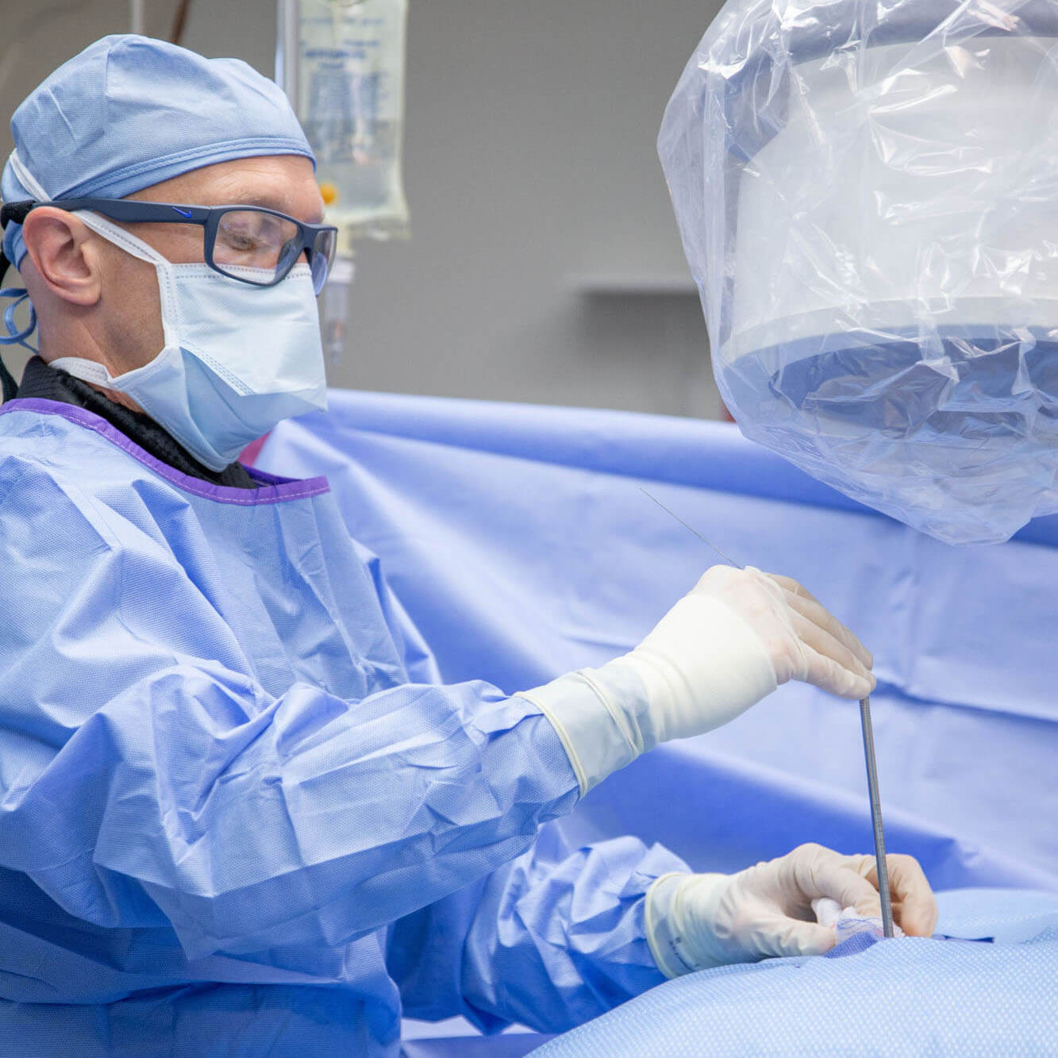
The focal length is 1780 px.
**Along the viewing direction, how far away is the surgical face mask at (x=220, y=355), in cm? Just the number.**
110.9

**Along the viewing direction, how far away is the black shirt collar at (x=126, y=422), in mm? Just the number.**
1108

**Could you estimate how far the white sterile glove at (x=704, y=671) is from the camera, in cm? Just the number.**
95.8

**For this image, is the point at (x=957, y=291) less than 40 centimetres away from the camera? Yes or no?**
No.

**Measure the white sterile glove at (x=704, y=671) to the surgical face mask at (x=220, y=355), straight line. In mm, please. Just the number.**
373

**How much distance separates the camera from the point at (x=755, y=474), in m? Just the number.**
1.317

